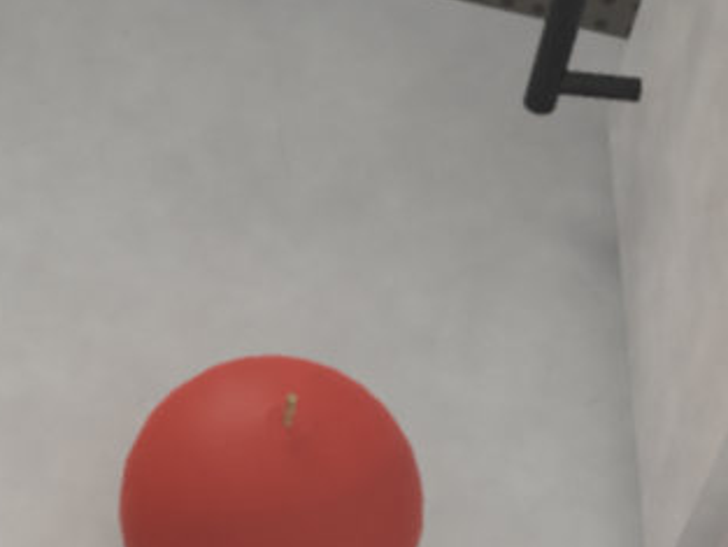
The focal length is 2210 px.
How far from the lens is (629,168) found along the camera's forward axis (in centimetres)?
71.5

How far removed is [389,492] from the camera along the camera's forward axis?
0.565 meters

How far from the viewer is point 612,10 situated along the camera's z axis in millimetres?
1111

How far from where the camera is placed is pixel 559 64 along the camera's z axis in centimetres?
69.6

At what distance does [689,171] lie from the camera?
63.7cm
